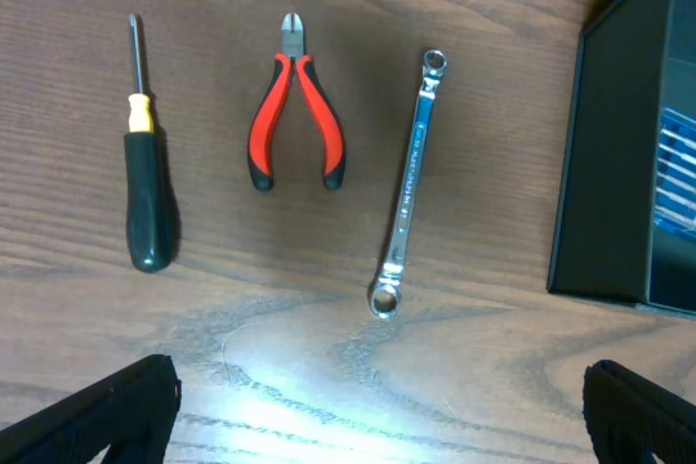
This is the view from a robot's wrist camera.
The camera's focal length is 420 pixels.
Advance the TCP 34 cm along its approach direction: would it remain short of the wrench? -> no
How far left or right should I steer the arm to line up with the black screwdriver? I need it in centimeters. Round it. -> left 13 cm
gripper has to go right for the wrench? -> yes
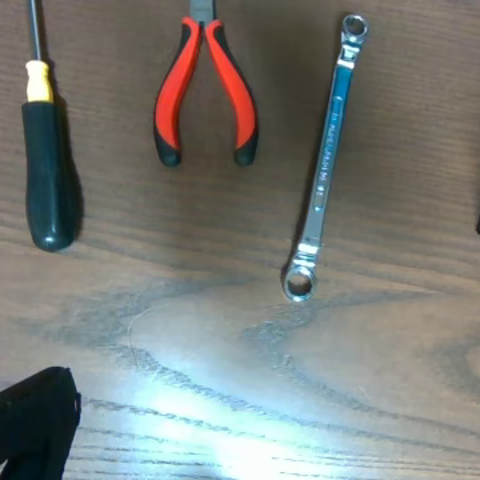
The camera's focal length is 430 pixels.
Advance the TCP 8 cm along its approach direction: would it remain short of the wrench located at <323, 154>? -> yes
How far left or right should I steer the arm to line up with the wrench located at <323, 154>? I need it in centimeters. Round it. -> right 2 cm
gripper has to go right for the screwdriver located at <42, 148>? -> no
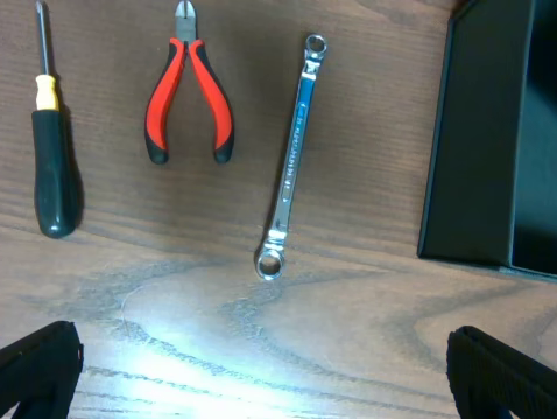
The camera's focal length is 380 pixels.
Advance the TCP 6 cm along its approach direction: would it remain short of the screwdriver? -> yes
How far left or right should I steer the arm to line up with the container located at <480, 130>? I need it in centimeters. Round it. -> right 13 cm
gripper has to go right for the wrench? -> yes
